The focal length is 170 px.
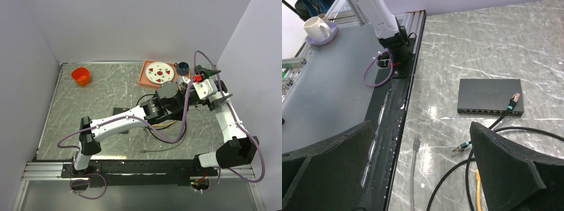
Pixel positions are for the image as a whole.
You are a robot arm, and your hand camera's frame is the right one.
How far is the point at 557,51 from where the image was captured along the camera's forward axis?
0.510m

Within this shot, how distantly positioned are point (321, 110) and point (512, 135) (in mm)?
592

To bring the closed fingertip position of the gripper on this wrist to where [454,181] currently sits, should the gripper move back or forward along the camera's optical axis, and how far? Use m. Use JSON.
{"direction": "forward", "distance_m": 0.235}

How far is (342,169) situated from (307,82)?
2.417 ft

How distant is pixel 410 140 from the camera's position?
45.9 cm

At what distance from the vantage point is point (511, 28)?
60.1 cm

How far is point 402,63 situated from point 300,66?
1.603 ft

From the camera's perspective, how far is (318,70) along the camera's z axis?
709 millimetres

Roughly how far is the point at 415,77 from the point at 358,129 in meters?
0.466

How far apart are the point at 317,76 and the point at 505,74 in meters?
0.693

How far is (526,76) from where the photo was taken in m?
0.487

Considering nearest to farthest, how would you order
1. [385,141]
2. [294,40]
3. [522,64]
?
1. [385,141]
2. [522,64]
3. [294,40]

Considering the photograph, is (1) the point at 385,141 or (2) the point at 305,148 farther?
(1) the point at 385,141

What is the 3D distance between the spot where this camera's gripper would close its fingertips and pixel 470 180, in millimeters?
290

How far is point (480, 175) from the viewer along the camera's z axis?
12.1 cm

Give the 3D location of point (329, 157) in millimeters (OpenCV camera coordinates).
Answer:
(-49, 27, 87)

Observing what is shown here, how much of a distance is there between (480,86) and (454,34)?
285 millimetres

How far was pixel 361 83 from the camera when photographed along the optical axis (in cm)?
61.1

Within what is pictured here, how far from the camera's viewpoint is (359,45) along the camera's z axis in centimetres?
73.9

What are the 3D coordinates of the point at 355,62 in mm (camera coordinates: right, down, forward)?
(-281, -169, 683)

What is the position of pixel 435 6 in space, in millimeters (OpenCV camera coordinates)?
(42, -432, 752)

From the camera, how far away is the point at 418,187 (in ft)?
1.287

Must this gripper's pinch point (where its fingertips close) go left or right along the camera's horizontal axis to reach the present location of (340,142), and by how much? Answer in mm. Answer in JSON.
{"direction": "left", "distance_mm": 43}

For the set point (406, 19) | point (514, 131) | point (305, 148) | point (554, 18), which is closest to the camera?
point (305, 148)

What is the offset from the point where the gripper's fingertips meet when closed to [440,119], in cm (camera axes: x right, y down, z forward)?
(4.4, 2.0, 32.4)

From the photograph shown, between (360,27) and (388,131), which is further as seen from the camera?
(360,27)

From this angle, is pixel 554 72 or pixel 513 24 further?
pixel 513 24
